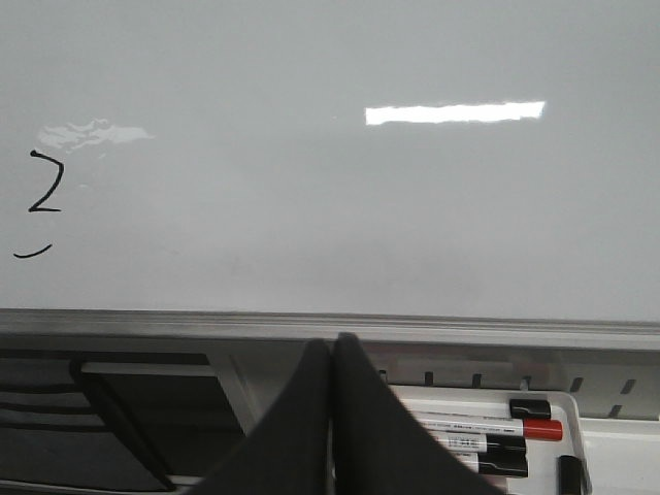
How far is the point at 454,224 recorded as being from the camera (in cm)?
31.3

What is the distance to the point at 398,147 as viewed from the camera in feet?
1.009

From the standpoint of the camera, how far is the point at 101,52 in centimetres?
32.5

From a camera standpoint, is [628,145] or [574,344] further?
[574,344]

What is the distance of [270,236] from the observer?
334 millimetres

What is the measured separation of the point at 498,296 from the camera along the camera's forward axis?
31.9 centimetres

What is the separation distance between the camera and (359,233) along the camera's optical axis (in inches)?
12.74

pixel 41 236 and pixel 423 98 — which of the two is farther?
pixel 41 236

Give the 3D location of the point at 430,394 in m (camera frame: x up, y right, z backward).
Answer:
(-0.138, 0.084, -0.444)

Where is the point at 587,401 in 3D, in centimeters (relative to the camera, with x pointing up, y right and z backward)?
(-14.0, 21.5, -43.3)

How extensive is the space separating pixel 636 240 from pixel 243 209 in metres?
0.240

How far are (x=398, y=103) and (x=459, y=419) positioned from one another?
27.5cm

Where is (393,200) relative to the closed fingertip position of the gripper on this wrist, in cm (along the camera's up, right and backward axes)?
(5.4, 3.6, -19.8)

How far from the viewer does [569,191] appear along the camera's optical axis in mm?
297

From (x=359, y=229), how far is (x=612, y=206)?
0.486ft

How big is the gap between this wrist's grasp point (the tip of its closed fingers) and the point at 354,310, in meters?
0.220

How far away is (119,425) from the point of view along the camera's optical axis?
21.46 inches

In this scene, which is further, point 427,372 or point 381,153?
point 427,372

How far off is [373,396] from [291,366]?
37.3 cm

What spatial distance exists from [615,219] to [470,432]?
21.9 cm

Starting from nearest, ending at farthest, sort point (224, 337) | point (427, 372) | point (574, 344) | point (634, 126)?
point (634, 126), point (574, 344), point (224, 337), point (427, 372)

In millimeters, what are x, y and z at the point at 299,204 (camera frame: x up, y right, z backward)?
(21, -22, -326)

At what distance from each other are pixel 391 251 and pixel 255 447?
256 mm

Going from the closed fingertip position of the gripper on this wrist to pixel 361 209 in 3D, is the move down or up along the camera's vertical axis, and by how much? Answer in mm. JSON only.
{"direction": "up", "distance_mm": 49}

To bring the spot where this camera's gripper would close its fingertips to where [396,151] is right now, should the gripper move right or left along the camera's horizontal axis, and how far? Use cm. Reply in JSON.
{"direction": "right", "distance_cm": 3.7}

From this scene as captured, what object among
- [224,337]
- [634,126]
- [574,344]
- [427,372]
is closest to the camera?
[634,126]

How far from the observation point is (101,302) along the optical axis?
0.365 m
